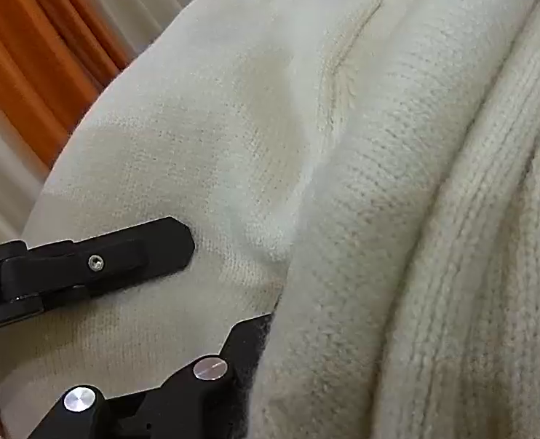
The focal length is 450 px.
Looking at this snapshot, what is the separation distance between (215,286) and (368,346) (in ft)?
0.309

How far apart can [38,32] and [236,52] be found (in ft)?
4.577

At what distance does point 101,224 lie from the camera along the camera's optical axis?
165 mm

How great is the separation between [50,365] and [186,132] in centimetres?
10.5

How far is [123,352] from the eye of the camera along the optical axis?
0.155 m

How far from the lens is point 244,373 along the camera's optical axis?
0.290 ft

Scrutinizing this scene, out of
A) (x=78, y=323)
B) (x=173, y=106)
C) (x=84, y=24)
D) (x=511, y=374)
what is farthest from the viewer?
(x=84, y=24)

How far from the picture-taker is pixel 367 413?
0.072 m

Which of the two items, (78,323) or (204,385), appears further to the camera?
(78,323)

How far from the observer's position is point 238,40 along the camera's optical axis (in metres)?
0.197

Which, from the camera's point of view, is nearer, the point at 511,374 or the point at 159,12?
the point at 511,374

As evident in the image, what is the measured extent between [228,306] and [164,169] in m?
0.055

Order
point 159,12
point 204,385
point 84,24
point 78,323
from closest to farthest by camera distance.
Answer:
point 204,385 < point 78,323 < point 84,24 < point 159,12

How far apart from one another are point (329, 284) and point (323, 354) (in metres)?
0.012

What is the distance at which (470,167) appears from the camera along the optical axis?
72 mm

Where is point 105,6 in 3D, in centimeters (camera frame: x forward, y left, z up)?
(146.1, 65.0, 74.1)

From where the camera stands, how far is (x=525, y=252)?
0.069m

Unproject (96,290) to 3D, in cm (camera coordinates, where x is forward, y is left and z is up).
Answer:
(14.4, 5.9, -2.4)

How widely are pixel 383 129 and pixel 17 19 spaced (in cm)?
154.3

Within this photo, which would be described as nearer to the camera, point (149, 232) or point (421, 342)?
point (421, 342)

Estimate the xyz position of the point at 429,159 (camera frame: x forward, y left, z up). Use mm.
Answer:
(73, -27, 10)

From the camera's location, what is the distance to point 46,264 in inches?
4.83

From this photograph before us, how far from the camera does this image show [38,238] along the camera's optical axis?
17.0 cm
